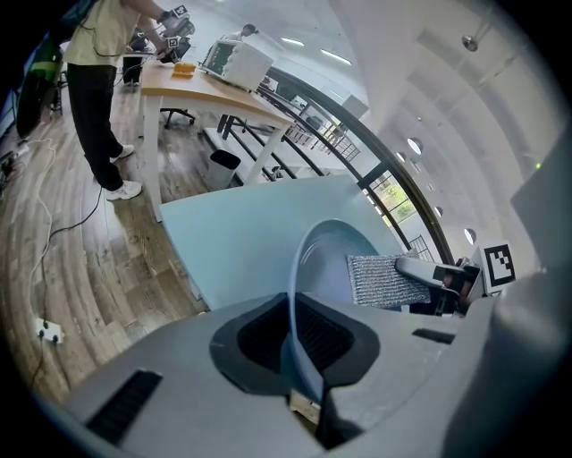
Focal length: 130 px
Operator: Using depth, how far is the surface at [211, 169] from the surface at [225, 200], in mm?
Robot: About 1049 millimeters
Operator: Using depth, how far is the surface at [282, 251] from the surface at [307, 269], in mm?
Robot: About 34 millimeters
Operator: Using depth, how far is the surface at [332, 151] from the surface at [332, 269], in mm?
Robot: About 877 millimeters
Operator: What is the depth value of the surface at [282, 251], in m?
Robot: About 0.15 meters
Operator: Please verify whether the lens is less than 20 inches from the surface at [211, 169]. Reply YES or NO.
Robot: NO
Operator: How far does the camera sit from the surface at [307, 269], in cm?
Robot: About 15 centimeters
